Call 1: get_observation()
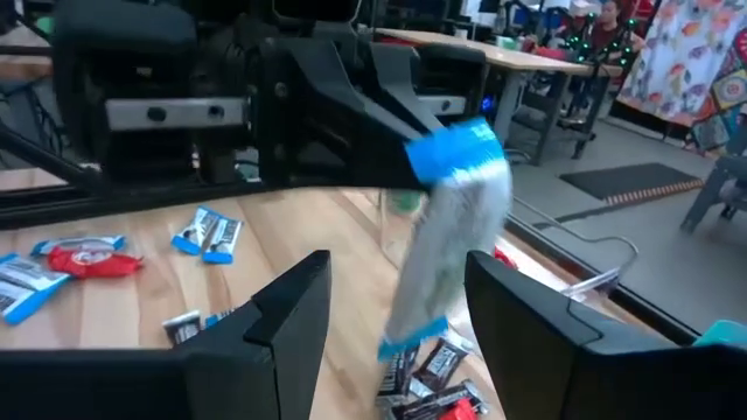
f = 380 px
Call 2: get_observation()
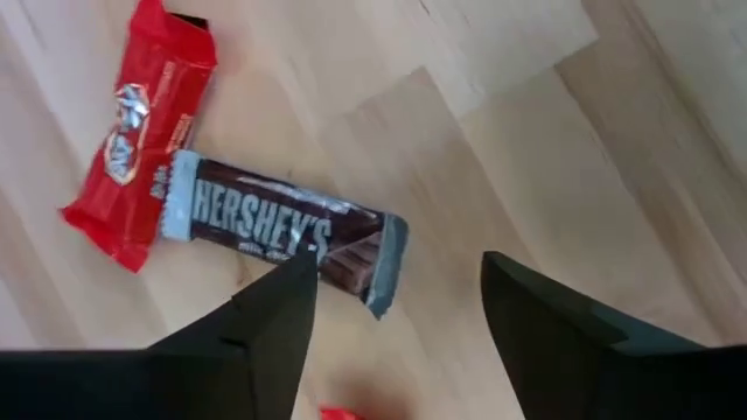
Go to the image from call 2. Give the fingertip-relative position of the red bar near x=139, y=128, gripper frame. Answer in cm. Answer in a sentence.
The gripper-frame move from the fingertips to the red bar near x=139, y=128 is 8.9 cm left, 3.6 cm up and 3.2 cm forward.
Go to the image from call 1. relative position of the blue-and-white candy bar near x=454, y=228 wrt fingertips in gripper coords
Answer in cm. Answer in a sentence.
Seen from the gripper's frame, the fingertips reach the blue-and-white candy bar near x=454, y=228 by moving 1.5 cm right, 0.7 cm up and 1.4 cm forward.
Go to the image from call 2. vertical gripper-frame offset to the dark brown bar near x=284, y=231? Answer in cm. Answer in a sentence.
For the arm to point straight at the dark brown bar near x=284, y=231, its up/down shift in the gripper's own frame is 0.5 cm up.
